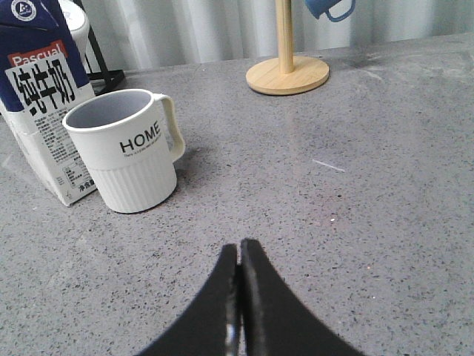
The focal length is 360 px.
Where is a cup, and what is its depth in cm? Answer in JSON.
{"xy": [114, 129], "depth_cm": 30.2}
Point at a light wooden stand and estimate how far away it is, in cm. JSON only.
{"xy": [289, 74], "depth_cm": 55.3}
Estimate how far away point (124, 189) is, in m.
0.34
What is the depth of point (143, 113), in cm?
31.6
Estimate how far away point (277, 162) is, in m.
0.39
